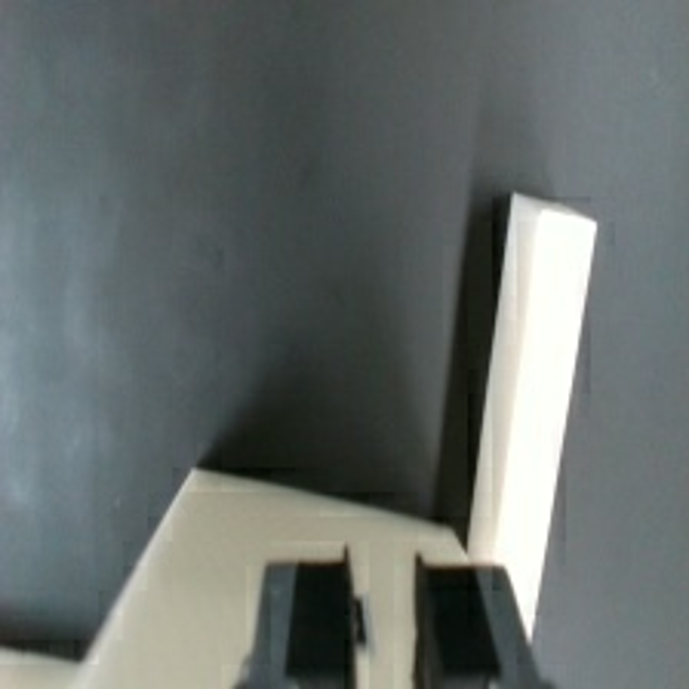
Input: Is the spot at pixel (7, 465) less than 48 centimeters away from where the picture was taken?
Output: yes
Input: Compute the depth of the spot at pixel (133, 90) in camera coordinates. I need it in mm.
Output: Somewhere near 191 millimeters.
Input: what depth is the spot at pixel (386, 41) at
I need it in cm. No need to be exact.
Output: Looks like 19 centimeters.
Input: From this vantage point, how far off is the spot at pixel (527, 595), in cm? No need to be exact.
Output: Maybe 20 centimeters.
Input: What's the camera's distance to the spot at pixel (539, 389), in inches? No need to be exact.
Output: Close to 7 inches.
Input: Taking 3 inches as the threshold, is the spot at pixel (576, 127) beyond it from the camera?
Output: yes
